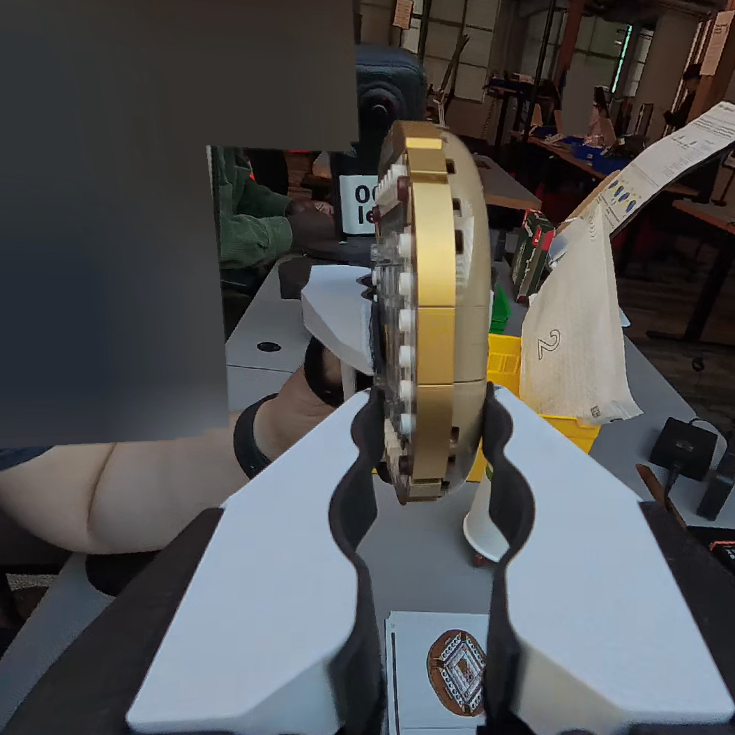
Q1. Determine whether the spot at pixel (457, 538) is located at a distance greater than 800 millimeters from the camera. Yes or no?
A1. No

Q2. Distance of the spot at pixel (459, 426) relative to the spot at pixel (457, 538) (mm)?
A2. I'd say 446 millimeters.

Q3. Which is closer: the spot at pixel (459, 426), the spot at pixel (706, 498)?
A3. The spot at pixel (459, 426), I think.

Q4. Quick one: depth of the spot at pixel (423, 312) (mm)?
A4. Close to 114 millimeters.

Q5. I need the actual distance from the spot at pixel (423, 312) to the spot at pixel (497, 261), not the on-screen one. Report lengths in mm.
A5. roughly 1500 millimeters

Q6. The spot at pixel (571, 330) — depth (mm)?
A6. 616 millimeters.

Q7. Would you say the spot at pixel (497, 261) sits under 660 millimeters away from the camera? Yes or no?
A7. No

